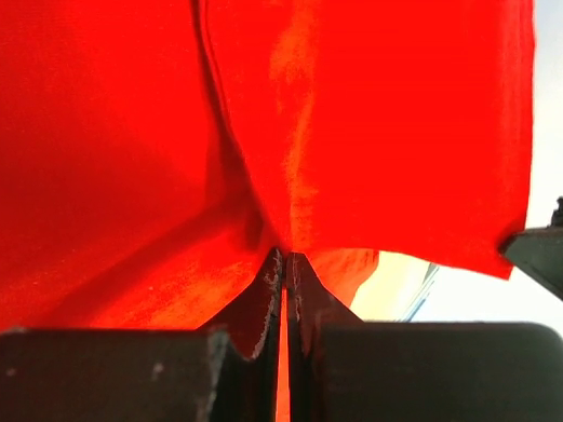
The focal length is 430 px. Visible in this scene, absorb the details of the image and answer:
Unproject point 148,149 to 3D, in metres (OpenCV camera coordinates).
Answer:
(-0.035, -0.016, 0.114)

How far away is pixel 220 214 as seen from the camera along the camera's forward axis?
0.482 ft

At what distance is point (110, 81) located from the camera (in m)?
0.098

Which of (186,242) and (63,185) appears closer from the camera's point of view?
(63,185)

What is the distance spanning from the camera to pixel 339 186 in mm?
185

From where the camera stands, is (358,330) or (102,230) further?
(102,230)

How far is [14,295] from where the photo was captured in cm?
10.1

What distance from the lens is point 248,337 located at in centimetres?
7.5

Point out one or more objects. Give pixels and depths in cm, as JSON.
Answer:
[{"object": "red cloth", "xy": [360, 104], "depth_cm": 17.5}]

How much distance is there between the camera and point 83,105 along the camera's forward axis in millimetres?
95

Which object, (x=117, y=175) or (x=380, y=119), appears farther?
(x=380, y=119)

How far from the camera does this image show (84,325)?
122 mm

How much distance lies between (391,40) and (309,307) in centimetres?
12.4

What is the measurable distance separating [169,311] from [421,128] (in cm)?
12.8

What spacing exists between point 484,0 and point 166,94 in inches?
5.40

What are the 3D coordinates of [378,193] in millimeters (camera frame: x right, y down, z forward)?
(44, -8, 192)

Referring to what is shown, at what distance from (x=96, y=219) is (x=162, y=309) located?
48mm

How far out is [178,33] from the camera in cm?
10.6
